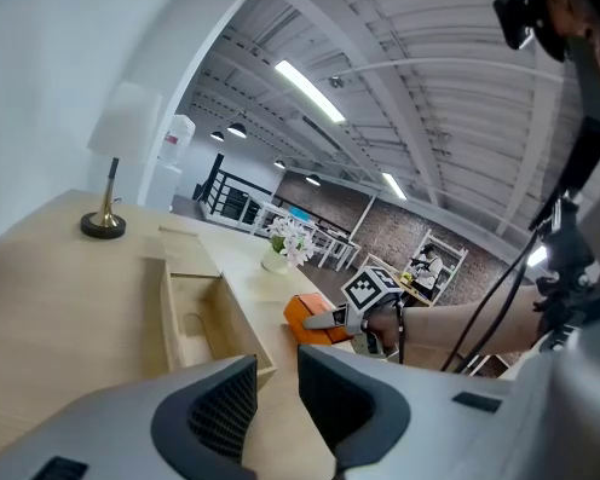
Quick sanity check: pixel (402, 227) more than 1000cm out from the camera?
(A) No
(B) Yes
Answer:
A
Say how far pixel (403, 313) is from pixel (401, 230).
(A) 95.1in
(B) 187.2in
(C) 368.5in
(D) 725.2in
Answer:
B
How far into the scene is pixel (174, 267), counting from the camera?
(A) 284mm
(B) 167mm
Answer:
A
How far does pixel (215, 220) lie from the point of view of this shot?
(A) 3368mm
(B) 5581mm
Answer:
A
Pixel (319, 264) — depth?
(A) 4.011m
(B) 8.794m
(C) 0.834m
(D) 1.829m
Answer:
A
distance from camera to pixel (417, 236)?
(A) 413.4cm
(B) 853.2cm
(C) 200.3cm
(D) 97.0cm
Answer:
A
